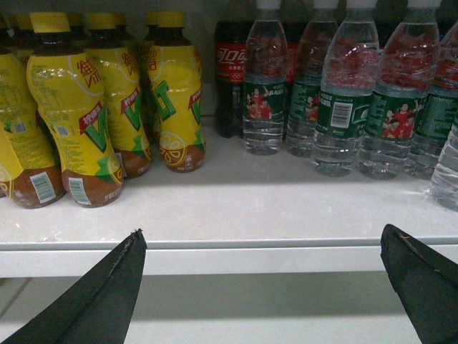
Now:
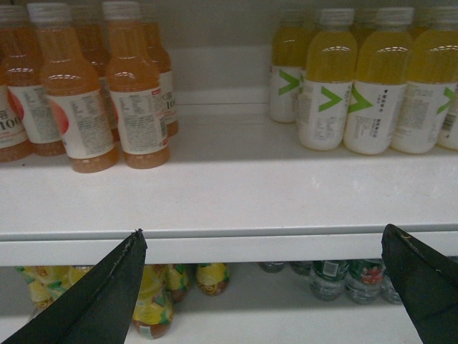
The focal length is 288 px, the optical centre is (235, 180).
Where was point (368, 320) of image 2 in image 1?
[393, 194]
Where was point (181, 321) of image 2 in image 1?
[134, 193]
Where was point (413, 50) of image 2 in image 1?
out of view
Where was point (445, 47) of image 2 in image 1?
out of view
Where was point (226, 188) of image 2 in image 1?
out of view
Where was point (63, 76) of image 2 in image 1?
out of view
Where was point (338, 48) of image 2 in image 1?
out of view
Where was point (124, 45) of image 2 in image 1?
out of view
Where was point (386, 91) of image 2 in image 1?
out of view
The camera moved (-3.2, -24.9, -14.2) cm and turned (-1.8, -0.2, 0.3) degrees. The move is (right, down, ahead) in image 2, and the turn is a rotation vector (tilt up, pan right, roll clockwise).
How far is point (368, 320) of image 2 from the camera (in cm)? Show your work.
In image 1: (393, 194)
Lens distortion: small
Corrected for the turn = (393, 194) rotated by (1.8, 0.2, -0.3) degrees = (394, 184)
Shift in y = 184 − 320 = -136 px
Pixels from centre = 184 − 180 = 4 px
Depth = (focal length × move down − pixels from centre × move ahead) ÷ shift = (288 × (-24.9) − 4 × (-14.2)) ÷ (-136) = (-7171.2 − (-56.8)) ÷ (-136) = -7114.4 ÷ (-136) = 52.3 cm
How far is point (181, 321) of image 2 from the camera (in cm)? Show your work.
In image 1: (134, 193)
Lens distortion: small
Corrected for the turn = (134, 193) rotated by (1.8, 0.2, -0.3) degrees = (135, 184)
Shift in y = 184 − 321 = -137 px
Pixels from centre = 184 − 180 = 4 px
Depth = (focal length × move down − pixels from centre × move ahead) ÷ shift = (288 × (-24.9) − 4 × (-14.2)) ÷ (-137) = (-7171.2 − (-56.8)) ÷ (-137) = -7114.4 ÷ (-137) = 51.9 cm
